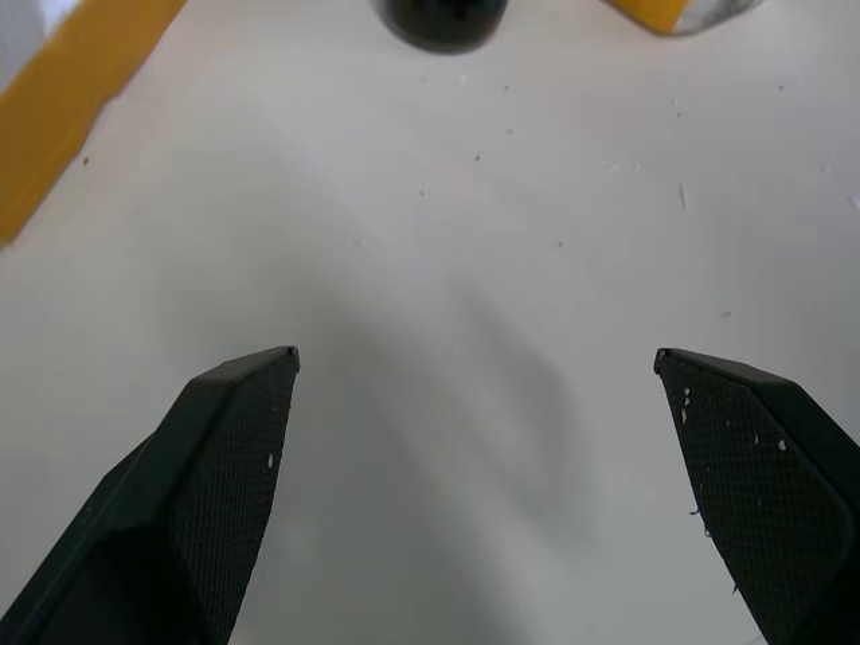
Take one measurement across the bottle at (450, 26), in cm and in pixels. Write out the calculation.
Actual span ≈ 4.6 cm
Edges: (390, 26), (496, 26)
Span in pixels = 496 - 390 = 106 px
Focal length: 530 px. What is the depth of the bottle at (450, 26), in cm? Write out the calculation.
Distance from the camera = focal length * actual span / span in pixels = 530 * 4.6 / 106 = 23.0 cm
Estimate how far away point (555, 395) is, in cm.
16.5
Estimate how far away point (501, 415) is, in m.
0.161
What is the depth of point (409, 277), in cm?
17.6
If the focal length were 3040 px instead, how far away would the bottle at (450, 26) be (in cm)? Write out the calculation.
Distance from the camera = focal length * actual span / span in pixels = 3040 * 4.6 / 106 = 131.9 cm
